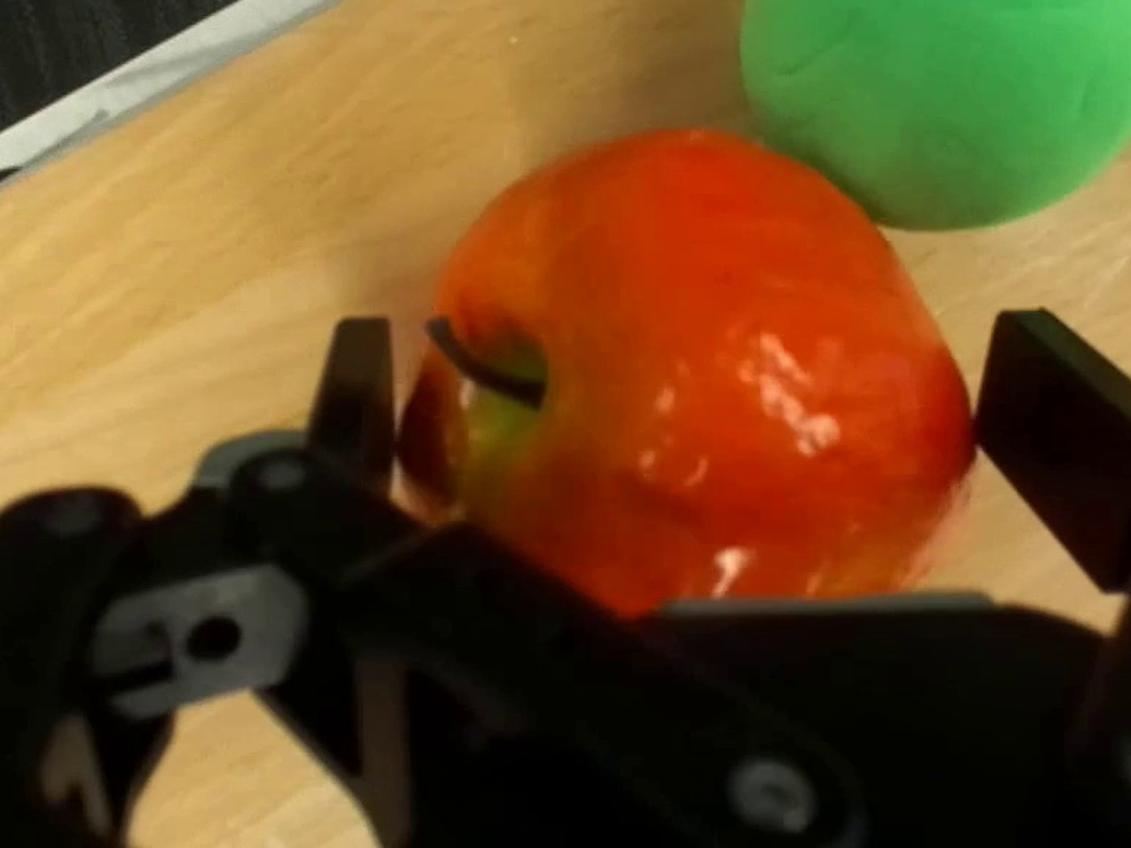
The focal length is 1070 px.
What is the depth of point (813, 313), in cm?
12.7
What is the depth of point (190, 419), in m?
0.179
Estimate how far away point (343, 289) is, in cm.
18.1
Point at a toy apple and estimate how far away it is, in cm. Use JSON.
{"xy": [679, 302], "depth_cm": 12.5}
